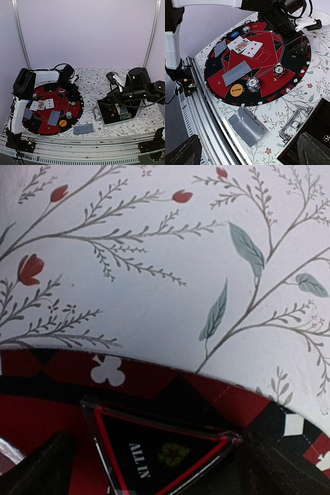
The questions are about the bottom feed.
1. How much distance separates the camera from the red triangular marker near (157, 453)?
About 3.6 inches.
2. How far off is the round red-and-black mat near (163, 381) from whoever took this picture?
About 3.8 inches.
3. I'd like the distance from the camera to the spot at (282, 177).
About 4.0 inches.
4. For this image, determine the depth of the spot at (202, 463).
About 3.6 inches.
5. I'd like to know the distance between the spot at (294, 431) and the red triangular marker near (157, 453).
About 2.7 inches.
6. Now find how far the spot at (202, 463) is from the round red-and-black mat near (163, 381).
About 1.6 inches.
7. Can you measure the spot at (163, 322) to the spot at (53, 286)?
About 2.0 inches.
